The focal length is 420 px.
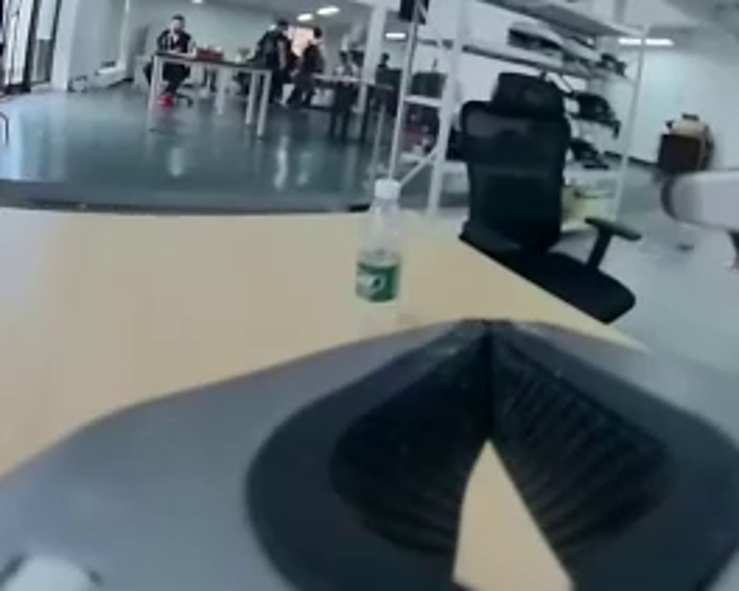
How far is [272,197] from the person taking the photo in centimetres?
261.7

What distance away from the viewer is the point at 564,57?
224.6cm

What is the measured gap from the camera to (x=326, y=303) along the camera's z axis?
70.6 centimetres

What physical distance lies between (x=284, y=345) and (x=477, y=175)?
1005mm

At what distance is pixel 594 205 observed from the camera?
3036 mm

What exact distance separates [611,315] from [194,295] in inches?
44.19

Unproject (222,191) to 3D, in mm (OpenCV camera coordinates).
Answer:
(-914, -584, 2582)

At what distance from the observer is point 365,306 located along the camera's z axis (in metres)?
0.60

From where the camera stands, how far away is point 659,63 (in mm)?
4044

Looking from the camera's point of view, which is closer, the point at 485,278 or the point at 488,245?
the point at 485,278

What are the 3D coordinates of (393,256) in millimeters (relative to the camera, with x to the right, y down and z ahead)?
(30, -50, 568)

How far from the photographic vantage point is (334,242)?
3.040ft

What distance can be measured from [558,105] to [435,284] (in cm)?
102.9

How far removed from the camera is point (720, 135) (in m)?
3.88

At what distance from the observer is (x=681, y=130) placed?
410.7cm

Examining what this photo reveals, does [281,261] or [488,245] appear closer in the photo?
[281,261]

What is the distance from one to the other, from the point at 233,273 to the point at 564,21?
3096mm

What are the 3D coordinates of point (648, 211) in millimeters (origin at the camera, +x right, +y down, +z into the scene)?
(2985, -721, 3926)

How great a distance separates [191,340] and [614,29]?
328.9cm

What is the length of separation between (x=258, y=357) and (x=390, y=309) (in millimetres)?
178
